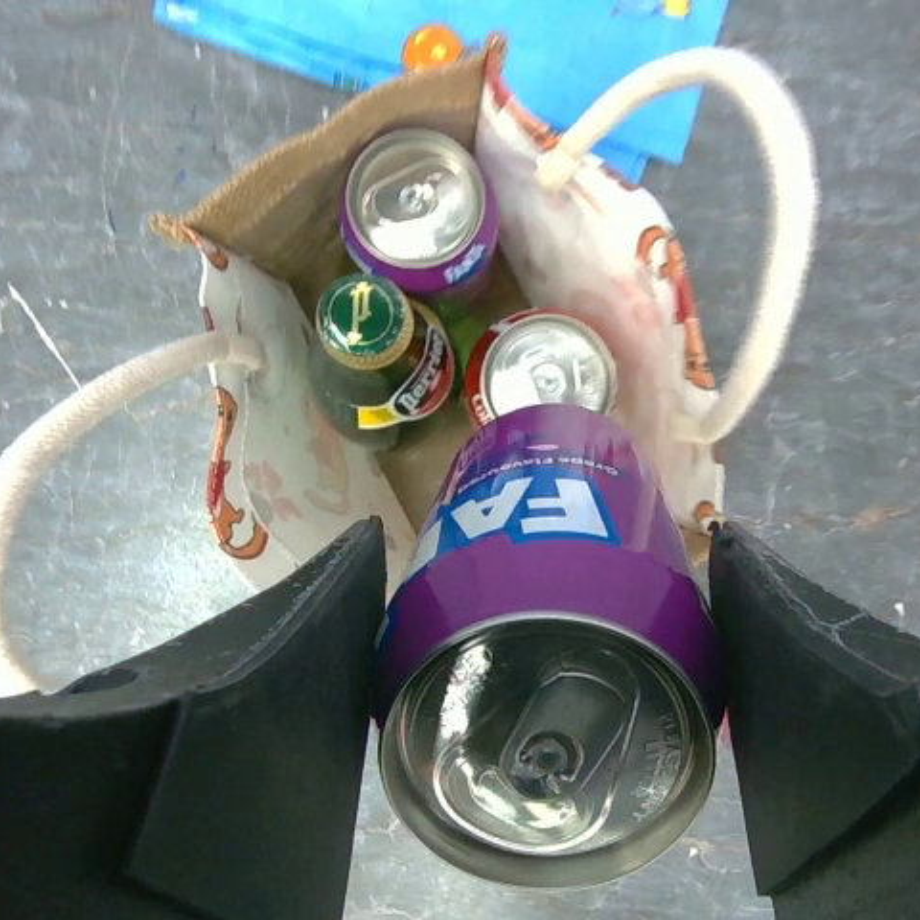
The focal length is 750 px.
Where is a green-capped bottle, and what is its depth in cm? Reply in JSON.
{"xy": [380, 355], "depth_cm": 22.3}
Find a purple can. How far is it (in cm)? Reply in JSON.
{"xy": [551, 669], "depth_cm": 11.6}
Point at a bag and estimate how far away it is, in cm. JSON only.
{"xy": [593, 253], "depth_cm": 31.7}
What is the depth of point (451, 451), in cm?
40.7
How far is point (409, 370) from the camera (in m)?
0.261
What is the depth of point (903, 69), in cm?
43.4
